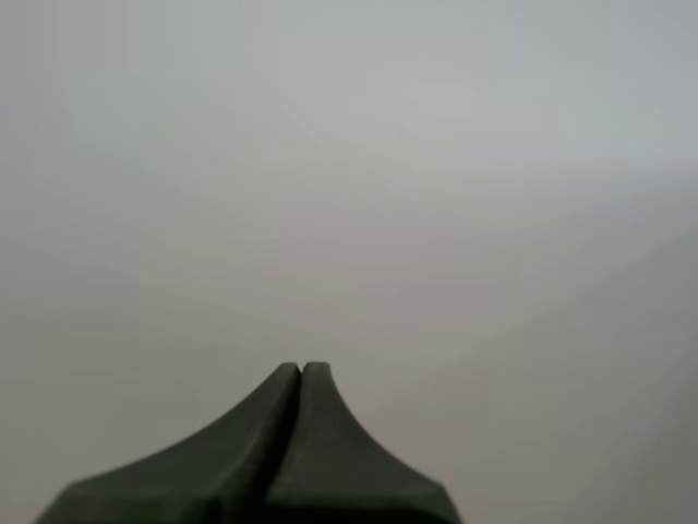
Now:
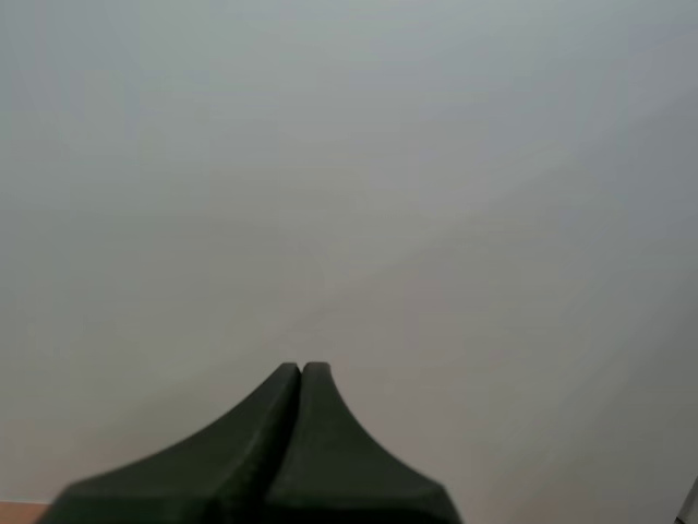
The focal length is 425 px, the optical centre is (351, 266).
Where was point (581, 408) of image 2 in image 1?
out of view
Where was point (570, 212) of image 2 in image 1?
[521, 375]
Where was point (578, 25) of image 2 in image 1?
[512, 229]
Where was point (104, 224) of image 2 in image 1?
[99, 368]
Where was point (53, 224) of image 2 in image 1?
[51, 366]
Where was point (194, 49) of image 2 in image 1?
[207, 229]
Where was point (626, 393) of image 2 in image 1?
out of view
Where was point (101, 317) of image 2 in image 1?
[75, 460]
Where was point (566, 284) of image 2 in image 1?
[523, 441]
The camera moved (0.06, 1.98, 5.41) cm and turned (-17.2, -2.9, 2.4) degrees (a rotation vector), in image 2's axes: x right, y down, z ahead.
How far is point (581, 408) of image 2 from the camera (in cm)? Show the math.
Same point in image 1: out of view, so can't triangulate
Estimated depth: about 44.1 cm
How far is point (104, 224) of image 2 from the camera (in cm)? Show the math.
Same point in image 1: (99, 368)
Lens distortion: small
Corrected for the turn = (99, 368) rotated by (17.2, 2.9, -2.4) degrees = (136, 247)
Shift in x = 136 - 104 = 32 px
Pixels from centre = 136 - 351 = -215 px
Depth = (focal length * move right - pixels from centre * move ahead) / shift = (425 * 0.06 - (-215) * 5.41) / 32 = (25.5 - (-1163.15)) / 32 = 1188.65 / 32 = 37.1 cm
